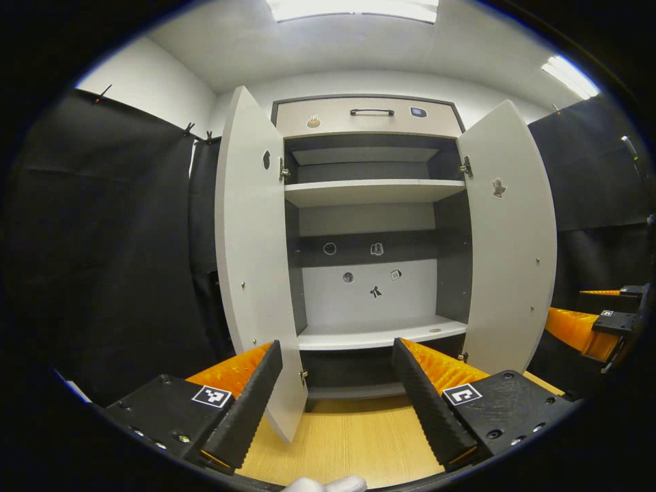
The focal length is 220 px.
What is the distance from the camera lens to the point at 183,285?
835 millimetres

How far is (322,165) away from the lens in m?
0.66

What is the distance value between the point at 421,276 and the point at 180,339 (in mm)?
1053

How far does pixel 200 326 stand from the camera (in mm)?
882

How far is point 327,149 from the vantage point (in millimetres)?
521

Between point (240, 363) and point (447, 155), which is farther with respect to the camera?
point (447, 155)

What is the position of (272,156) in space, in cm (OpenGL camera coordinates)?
(-10.8, 19.3, -37.7)

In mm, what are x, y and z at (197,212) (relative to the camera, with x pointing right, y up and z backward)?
(-618, 182, -894)

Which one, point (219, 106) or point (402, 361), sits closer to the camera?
point (402, 361)

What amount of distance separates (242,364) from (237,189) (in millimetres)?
229

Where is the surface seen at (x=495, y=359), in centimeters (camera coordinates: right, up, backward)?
(31.9, -25.1, -27.3)

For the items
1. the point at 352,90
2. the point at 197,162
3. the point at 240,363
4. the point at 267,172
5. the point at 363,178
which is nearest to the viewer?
the point at 240,363

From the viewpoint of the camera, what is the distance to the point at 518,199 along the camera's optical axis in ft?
0.78

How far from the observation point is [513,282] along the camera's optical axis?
0.865 ft

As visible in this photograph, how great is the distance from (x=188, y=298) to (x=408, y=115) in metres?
1.14

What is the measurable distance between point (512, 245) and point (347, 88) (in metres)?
1.53

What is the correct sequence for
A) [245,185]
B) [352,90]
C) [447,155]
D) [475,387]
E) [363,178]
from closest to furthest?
[475,387], [245,185], [447,155], [363,178], [352,90]

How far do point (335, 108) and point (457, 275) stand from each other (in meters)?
0.56

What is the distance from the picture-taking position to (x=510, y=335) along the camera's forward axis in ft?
0.82

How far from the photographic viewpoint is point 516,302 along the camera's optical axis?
249mm

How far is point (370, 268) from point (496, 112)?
0.60 m

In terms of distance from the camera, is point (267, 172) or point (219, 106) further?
point (219, 106)

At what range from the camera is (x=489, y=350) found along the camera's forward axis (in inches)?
11.86
